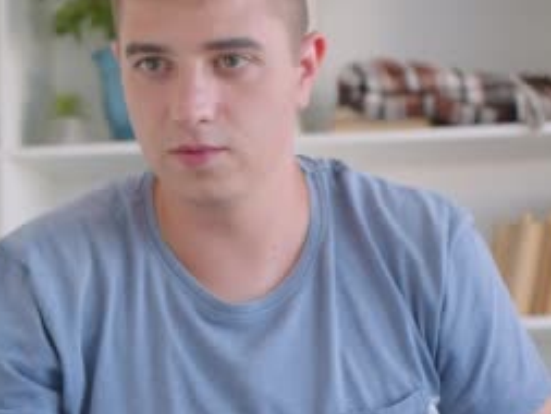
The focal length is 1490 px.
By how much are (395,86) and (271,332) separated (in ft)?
6.33

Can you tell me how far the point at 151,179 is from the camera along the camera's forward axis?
1.54m

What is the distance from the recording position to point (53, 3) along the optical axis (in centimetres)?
369

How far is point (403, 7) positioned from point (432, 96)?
0.37 meters

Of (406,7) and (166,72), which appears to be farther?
(406,7)

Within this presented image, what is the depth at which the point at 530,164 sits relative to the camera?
352cm

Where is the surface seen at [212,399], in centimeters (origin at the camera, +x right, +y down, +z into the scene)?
(-6, 18, 141)

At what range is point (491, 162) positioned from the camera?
3.52 meters

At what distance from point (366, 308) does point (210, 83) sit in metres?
0.28

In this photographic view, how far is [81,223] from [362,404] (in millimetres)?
330

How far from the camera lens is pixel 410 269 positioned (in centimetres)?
147

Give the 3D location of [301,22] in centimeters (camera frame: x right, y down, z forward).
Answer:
(3, -18, 150)

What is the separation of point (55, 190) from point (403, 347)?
231 cm

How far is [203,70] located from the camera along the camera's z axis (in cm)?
138

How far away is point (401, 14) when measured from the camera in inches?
141

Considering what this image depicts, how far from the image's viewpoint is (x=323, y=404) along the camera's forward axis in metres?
1.41

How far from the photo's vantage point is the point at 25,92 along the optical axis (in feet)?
11.4

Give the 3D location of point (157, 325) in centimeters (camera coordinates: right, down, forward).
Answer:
(-11, 12, 144)

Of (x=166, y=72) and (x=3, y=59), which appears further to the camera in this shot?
(x=3, y=59)

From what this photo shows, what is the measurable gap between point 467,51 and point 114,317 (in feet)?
7.35
